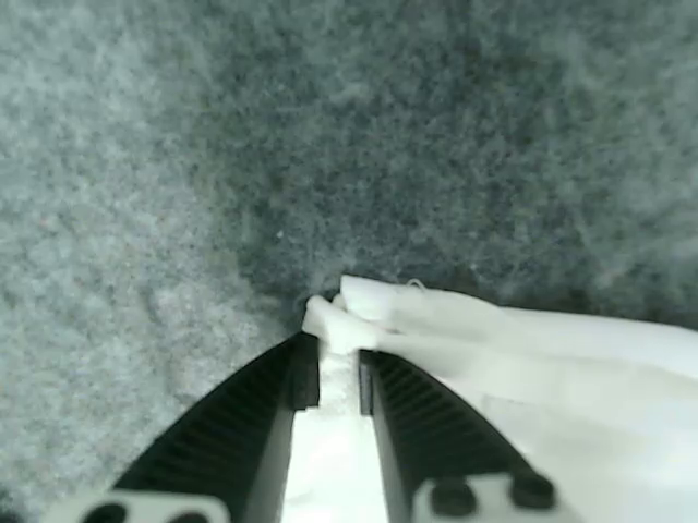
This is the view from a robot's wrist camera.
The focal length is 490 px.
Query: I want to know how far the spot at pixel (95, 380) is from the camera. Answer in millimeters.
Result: about 152 mm
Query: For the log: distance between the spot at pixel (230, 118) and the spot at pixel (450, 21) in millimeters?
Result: about 59 mm
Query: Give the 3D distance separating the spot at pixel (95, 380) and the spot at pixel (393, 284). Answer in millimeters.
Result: about 96 mm
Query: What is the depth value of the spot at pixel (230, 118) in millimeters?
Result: about 126 mm
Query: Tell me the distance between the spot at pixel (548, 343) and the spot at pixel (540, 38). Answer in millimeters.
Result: about 78 mm
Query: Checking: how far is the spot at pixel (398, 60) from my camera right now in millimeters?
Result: about 122 mm
